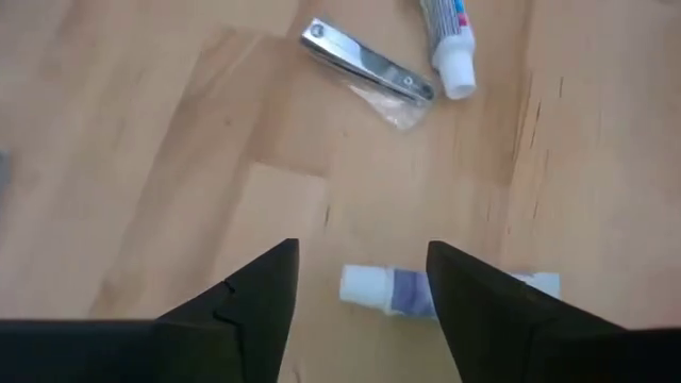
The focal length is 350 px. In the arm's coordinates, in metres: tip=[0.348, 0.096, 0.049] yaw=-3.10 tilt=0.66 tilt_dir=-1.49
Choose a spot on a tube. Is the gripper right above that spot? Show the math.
Tube: at (410, 292)
Where the gripper would land: (365, 264)
Gap right in the image ≈ 0.018 m
Gap up in the image ≈ -0.012 m
Image right, in the arm's axes = (cos(yaw), sin(yaw)) = (cos(-3.10), sin(-3.10)) = (-0.999, -0.042)
Image up, in the arm's axes = (-sin(yaw), cos(yaw)) = (0.042, -0.999)
Move = gap right × image right + gap up × image up = 0.018 × (-0.999, -0.042) + (-0.012) × (0.042, -0.999) = (-0.018, 0.011) m
New position = tip + move = (0.348, 0.096) + (-0.018, 0.011) = (0.330, 0.107) m
Length of the move = √((-0.018)² + 0.011²) = 0.021 m
Lined up (within 0.02 m)? 0.021 ≥ 0.02, so no
